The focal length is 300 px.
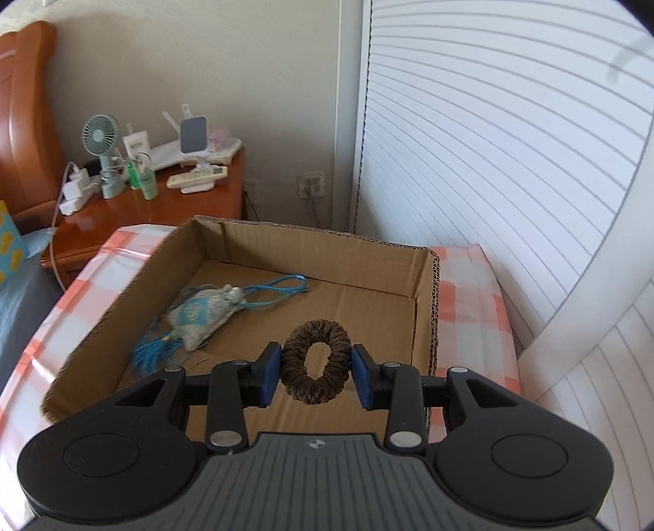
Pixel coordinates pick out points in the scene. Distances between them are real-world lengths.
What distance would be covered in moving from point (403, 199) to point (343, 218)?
448mm

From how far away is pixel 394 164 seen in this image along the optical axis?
2.045 ft

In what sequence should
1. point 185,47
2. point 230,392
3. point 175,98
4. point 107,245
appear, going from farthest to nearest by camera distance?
point 175,98 → point 185,47 → point 107,245 → point 230,392

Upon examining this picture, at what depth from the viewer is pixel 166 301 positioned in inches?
11.34

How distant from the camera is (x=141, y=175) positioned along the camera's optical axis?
55.1 centimetres

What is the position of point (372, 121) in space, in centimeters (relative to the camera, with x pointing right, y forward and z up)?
(14.7, 70.3, 41.0)

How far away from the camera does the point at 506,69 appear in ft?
0.777

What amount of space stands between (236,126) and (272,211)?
0.327m

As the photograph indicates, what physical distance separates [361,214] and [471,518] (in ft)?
3.079

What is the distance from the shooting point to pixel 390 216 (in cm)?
69.9

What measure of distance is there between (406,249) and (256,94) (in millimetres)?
715

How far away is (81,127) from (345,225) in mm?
962

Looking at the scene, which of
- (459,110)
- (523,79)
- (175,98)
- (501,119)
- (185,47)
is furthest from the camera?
(175,98)

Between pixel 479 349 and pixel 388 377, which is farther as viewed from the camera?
pixel 479 349

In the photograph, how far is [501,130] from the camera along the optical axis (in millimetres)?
285

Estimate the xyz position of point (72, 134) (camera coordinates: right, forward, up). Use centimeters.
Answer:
(-74.4, 62.9, 44.8)

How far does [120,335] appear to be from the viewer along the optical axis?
0.751 feet

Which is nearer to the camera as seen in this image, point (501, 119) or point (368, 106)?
point (501, 119)

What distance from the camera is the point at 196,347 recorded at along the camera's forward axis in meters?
0.254

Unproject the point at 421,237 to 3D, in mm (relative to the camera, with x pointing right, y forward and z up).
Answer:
(205, 561, 84)

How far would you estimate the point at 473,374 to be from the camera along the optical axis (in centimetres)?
8.3

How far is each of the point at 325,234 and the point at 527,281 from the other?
24.0cm

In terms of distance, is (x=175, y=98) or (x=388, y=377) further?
(x=175, y=98)
